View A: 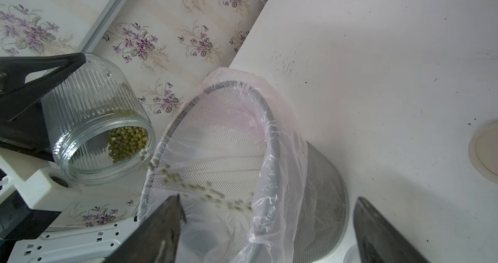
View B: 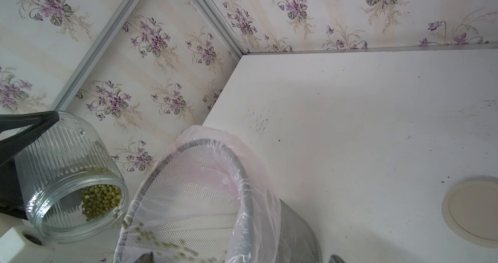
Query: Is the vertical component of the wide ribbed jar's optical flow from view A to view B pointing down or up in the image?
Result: down
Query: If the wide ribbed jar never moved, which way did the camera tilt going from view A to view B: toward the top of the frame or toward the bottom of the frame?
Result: toward the top of the frame
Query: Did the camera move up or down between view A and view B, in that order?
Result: up
